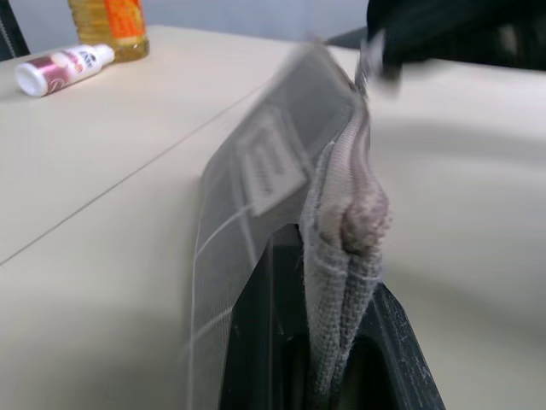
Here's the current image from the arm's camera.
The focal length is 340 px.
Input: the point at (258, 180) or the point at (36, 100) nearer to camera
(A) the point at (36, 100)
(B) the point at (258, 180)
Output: (B)
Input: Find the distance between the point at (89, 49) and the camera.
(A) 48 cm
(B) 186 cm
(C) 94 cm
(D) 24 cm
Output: (A)
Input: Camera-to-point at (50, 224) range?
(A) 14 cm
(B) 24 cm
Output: (B)
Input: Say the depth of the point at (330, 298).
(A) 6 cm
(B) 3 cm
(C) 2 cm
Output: (A)
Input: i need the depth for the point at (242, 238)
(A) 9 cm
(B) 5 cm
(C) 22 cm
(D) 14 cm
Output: (D)
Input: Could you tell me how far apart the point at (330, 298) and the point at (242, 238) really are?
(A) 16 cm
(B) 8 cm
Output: (B)
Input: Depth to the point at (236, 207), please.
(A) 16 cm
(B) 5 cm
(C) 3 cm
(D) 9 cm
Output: (A)
